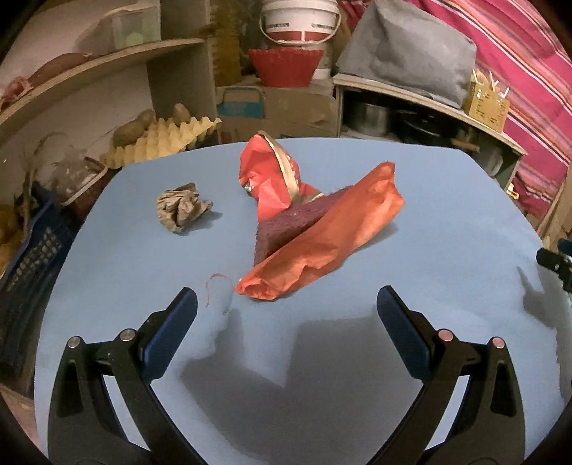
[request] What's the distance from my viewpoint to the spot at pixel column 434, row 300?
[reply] 14.8 cm.
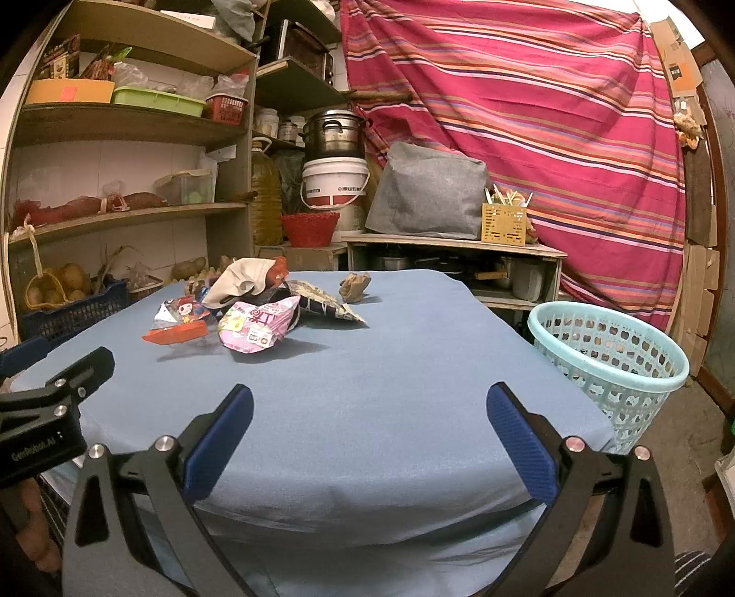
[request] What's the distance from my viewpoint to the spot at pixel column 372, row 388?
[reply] 23.3 cm.
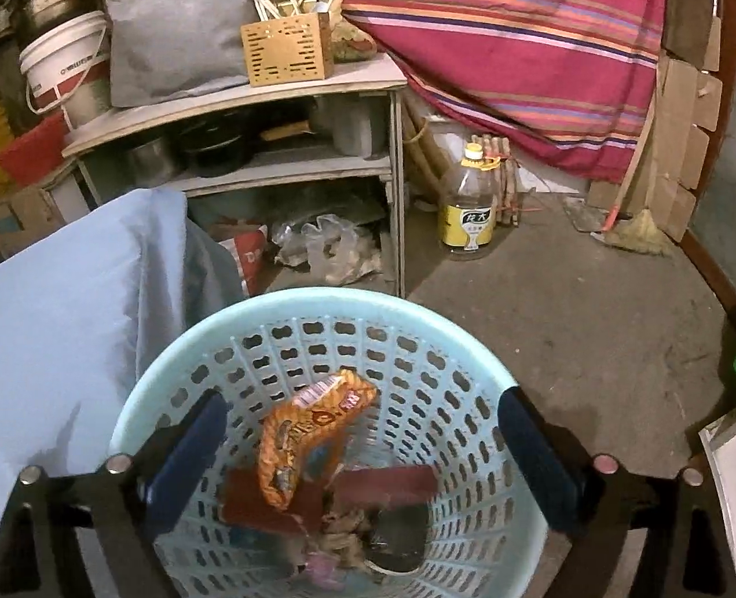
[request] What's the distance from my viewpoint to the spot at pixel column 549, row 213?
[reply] 118.4 cm.
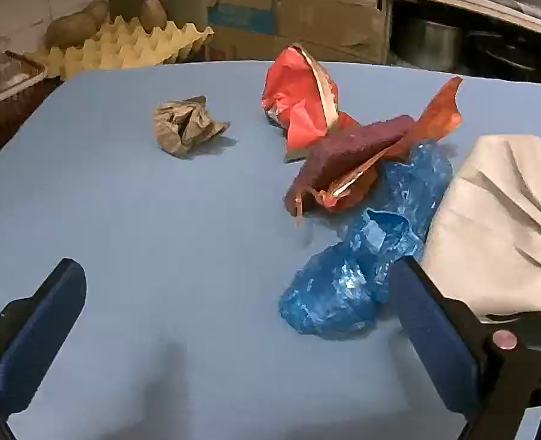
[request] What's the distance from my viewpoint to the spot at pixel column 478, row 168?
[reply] 14.5 cm.
